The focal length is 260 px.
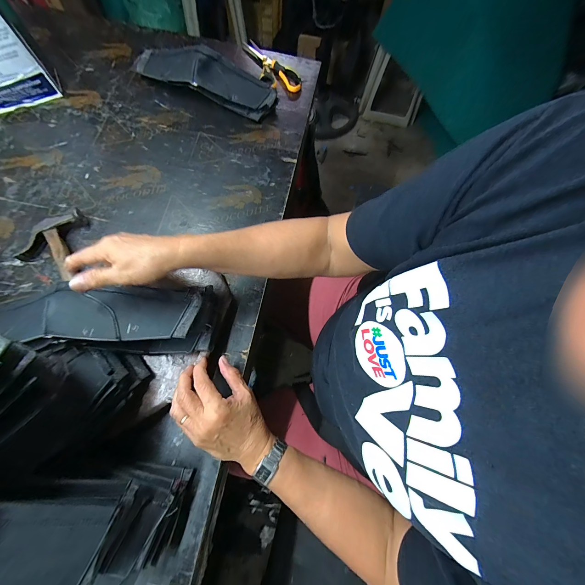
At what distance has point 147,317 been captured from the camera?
13.28 inches

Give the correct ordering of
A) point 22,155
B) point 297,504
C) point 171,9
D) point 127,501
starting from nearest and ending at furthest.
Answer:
point 127,501
point 297,504
point 22,155
point 171,9

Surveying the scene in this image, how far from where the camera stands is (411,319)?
238mm

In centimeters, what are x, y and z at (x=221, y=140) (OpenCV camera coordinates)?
(-14.8, -31.4, 54.1)

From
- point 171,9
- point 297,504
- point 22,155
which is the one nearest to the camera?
point 297,504

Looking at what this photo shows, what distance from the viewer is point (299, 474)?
32.5cm

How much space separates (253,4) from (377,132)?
125.2cm

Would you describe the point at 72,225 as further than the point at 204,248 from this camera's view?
Yes

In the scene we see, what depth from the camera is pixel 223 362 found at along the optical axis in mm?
355

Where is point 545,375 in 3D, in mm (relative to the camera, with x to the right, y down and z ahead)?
(149, 49, 154)

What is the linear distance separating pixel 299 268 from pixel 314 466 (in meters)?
0.262

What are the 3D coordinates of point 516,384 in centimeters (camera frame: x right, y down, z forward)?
(14.5, 5.9, 16.9)

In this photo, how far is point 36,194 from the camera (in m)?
0.478

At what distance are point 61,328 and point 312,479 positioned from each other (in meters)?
0.354

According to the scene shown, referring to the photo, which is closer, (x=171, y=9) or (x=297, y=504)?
(x=297, y=504)

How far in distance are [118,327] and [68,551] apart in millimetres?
208

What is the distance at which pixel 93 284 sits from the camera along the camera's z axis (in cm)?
30.4

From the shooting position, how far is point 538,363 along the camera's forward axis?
0.158 metres

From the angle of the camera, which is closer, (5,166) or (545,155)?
(545,155)

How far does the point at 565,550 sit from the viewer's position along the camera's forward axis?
5.43 inches

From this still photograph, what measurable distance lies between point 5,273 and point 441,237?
618mm

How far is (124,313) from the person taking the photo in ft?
1.100

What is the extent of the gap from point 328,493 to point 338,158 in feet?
5.005
